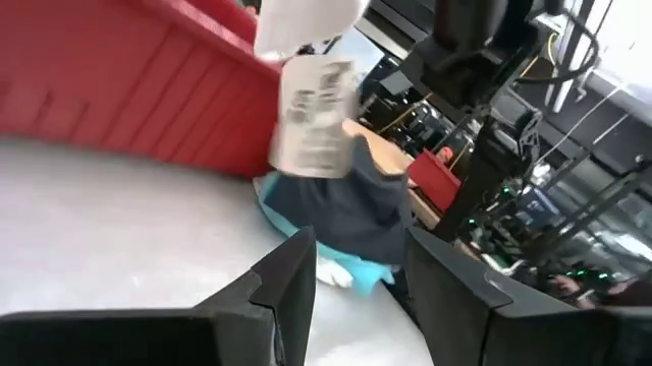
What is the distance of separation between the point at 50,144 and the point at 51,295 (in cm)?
19.8

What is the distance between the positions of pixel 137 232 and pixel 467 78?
1.246 ft

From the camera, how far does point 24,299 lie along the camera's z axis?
0.830 ft

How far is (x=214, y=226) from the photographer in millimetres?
472

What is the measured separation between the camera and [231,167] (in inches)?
23.13

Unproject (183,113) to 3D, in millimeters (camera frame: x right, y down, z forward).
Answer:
(-186, -93, 422)

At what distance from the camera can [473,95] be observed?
295 millimetres

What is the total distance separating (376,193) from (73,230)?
0.40 m

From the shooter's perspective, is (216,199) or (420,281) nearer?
(420,281)

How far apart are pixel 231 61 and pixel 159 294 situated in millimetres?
279

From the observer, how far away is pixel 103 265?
316 mm

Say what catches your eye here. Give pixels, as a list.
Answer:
- label (317,116)

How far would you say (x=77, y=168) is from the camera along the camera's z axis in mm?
379

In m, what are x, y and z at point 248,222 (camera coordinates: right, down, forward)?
(-0.131, 0.059, 0.537)

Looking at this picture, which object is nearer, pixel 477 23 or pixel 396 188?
pixel 477 23

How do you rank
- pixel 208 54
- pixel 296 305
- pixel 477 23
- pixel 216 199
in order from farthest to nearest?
pixel 216 199 → pixel 208 54 → pixel 477 23 → pixel 296 305

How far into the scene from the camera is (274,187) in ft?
1.89

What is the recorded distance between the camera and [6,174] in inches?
12.41
